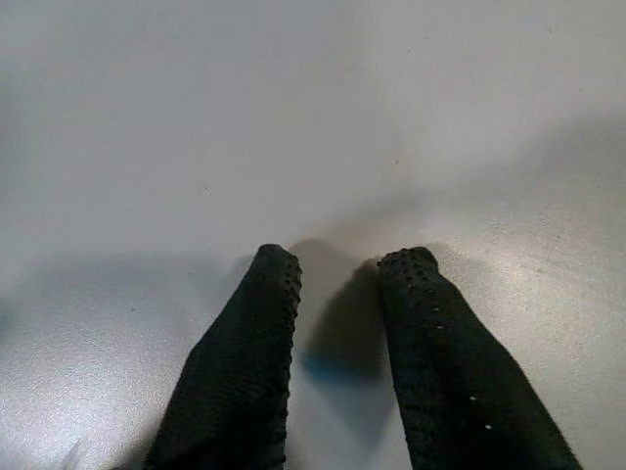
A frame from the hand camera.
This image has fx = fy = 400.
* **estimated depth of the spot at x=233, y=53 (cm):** 11.5
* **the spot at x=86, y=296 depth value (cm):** 10.3
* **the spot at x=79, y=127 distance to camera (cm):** 11.3
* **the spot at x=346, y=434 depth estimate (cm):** 9.3
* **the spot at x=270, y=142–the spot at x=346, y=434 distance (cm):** 7.6
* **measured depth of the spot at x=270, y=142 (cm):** 10.9
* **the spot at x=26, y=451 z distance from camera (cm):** 9.8
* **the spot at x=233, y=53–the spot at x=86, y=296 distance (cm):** 7.9
